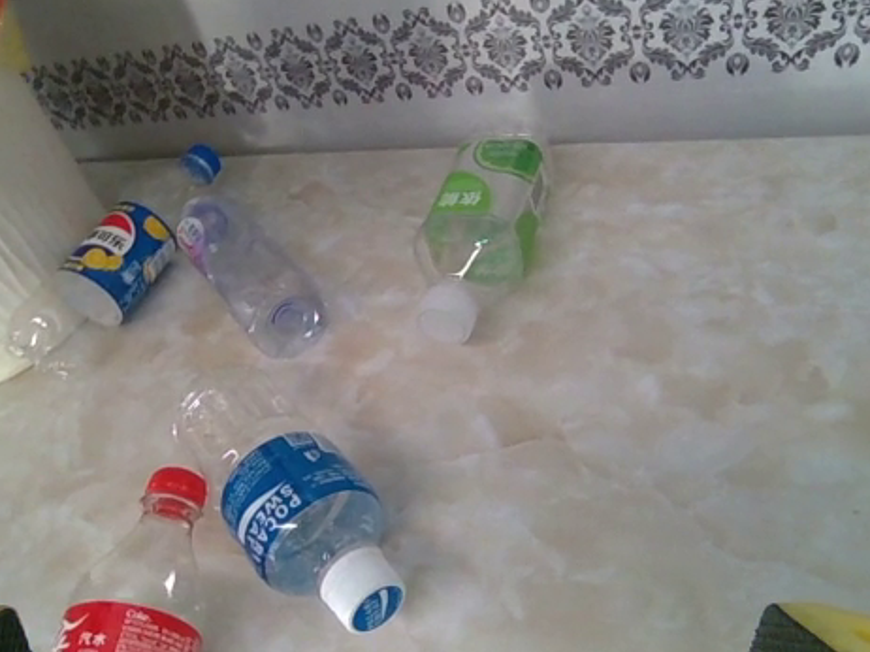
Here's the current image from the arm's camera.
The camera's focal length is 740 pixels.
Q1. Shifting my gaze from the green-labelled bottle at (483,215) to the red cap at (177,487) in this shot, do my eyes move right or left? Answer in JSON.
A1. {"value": "left"}

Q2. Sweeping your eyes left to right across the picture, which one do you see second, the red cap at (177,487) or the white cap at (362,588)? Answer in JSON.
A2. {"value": "the white cap"}

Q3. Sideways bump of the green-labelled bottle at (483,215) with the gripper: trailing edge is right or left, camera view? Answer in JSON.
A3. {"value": "left"}

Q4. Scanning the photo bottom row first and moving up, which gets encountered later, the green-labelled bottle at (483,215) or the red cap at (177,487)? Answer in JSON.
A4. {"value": "the green-labelled bottle"}

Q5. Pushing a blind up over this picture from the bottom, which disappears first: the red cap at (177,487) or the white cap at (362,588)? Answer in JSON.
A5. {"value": "the white cap"}

